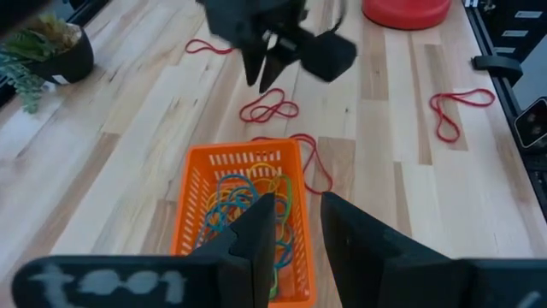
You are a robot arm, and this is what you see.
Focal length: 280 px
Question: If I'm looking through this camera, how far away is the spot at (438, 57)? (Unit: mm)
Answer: 424 millimetres.

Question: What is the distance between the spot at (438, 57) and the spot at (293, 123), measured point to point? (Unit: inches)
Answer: 10.2 inches.

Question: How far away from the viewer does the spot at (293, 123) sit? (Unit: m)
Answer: 0.368 metres.

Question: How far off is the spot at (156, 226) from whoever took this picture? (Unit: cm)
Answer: 29.9 centimetres.

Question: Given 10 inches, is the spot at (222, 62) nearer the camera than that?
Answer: No.

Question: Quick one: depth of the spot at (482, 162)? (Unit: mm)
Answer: 315 millimetres.

